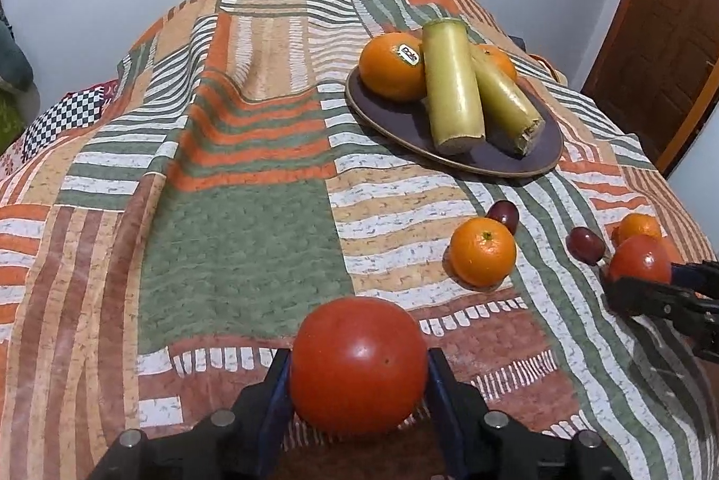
What's the distance from my viewpoint to the small dark fruit seen at (586, 245)? Use a full sentence.
In this image, the depth of the small dark fruit seen at (586, 245) is roughly 168 millimeters.

Set the gripper width for the tomato seen at (359, 363): how wide is it? Use a full sentence.
The estimated width of the tomato seen at (359, 363) is 43 millimeters.

Order the tomato seen at (359, 363) and the small orange seen at (482, 248) by distance to the camera: which is closest? Use a full sentence.
Between the tomato seen at (359, 363) and the small orange seen at (482, 248), the one that comes first in depth is the tomato.

Please estimate how far the small dark fruit seen at (586, 245) lies from the tomato seen at (359, 363). Use a full sentence.
The small dark fruit seen at (586, 245) and the tomato seen at (359, 363) sit about 166 millimeters from each other.

